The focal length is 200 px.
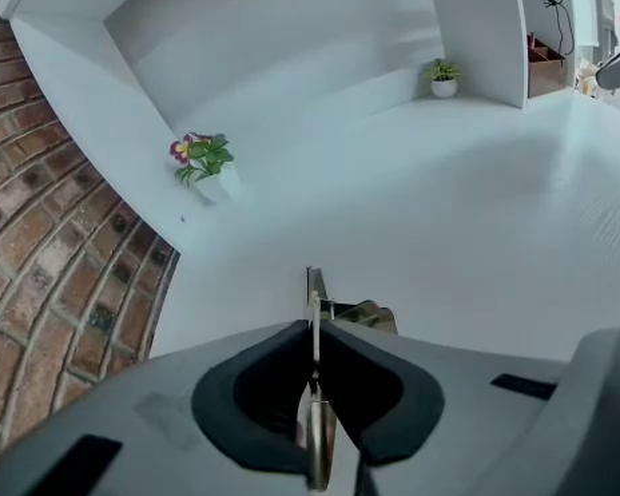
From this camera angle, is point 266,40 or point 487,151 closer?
point 487,151

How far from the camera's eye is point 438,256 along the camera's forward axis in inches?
6.23

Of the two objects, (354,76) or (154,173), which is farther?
(354,76)

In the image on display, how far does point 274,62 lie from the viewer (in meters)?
0.363

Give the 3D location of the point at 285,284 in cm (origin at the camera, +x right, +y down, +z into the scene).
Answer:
(-2.5, 3.7, 20.4)

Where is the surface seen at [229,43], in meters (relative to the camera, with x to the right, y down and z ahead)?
(-0.188, -0.468, 0.309)

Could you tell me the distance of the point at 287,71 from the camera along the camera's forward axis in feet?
1.263

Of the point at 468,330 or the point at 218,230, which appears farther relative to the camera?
the point at 218,230

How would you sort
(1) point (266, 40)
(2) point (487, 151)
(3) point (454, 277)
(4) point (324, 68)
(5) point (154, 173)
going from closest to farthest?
1. (3) point (454, 277)
2. (2) point (487, 151)
3. (5) point (154, 173)
4. (1) point (266, 40)
5. (4) point (324, 68)

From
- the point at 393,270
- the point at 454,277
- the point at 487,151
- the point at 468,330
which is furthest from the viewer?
the point at 487,151

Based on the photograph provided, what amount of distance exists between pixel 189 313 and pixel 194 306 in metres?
0.011

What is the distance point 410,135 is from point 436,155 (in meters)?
0.084

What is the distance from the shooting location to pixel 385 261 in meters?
0.177

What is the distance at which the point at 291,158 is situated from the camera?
39.4cm

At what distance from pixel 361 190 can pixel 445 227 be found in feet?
0.379

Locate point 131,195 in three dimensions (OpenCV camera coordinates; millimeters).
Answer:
(-265, -70, 234)

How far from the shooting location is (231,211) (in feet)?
1.134

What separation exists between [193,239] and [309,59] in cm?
49.7

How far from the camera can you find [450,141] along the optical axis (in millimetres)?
243

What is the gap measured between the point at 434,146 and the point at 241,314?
0.339m

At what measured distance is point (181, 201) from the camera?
1.107ft

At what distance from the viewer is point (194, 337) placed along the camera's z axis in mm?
201

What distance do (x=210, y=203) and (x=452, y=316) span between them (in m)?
0.425
